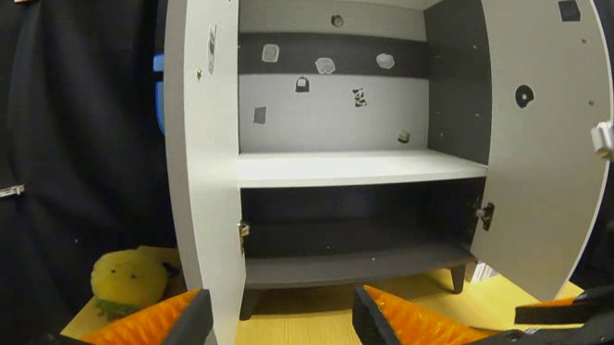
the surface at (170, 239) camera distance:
79 cm
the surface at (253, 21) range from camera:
63 cm
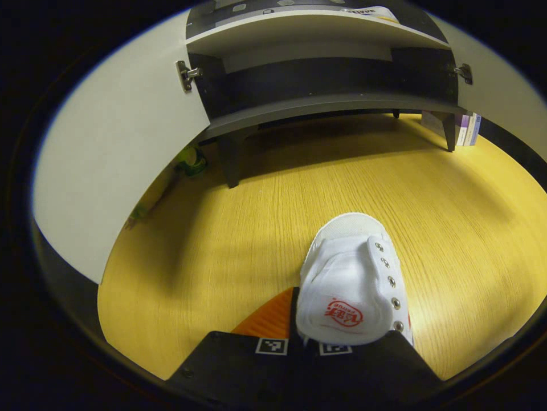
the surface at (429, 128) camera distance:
31 cm
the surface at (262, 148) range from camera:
39 cm
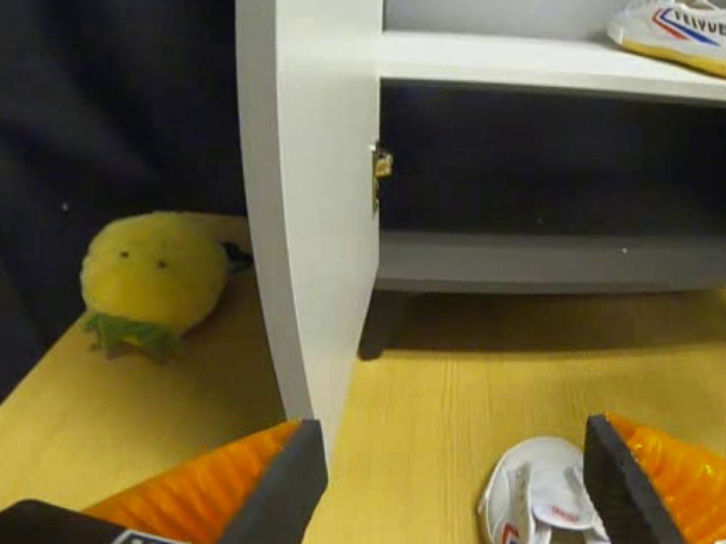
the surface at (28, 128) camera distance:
75 cm
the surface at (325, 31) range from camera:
21 cm
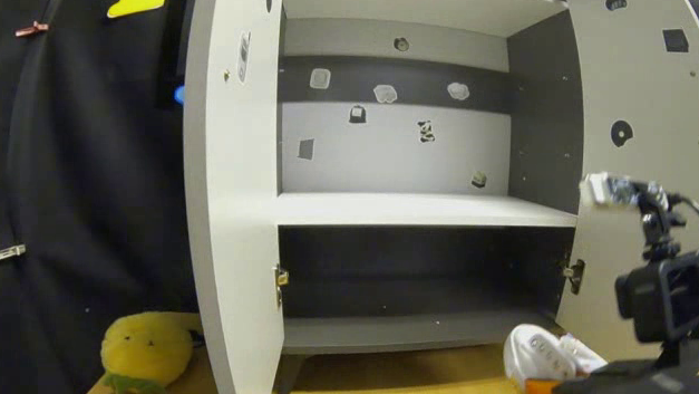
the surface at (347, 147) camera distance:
72 cm
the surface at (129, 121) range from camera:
72 cm
